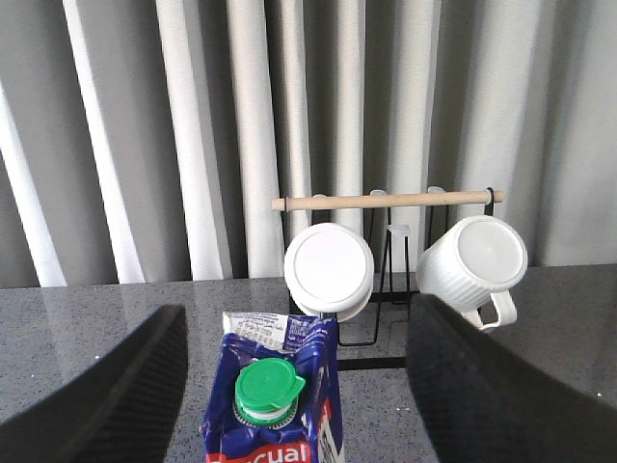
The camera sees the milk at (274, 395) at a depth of 22.1 centimeters.
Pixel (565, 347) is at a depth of 54.0 centimeters.
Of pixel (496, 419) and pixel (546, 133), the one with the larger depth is pixel (546, 133).
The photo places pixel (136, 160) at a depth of 61.9 centimeters.
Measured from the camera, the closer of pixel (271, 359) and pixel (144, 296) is pixel (271, 359).
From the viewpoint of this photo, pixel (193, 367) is 52.4 centimeters away.
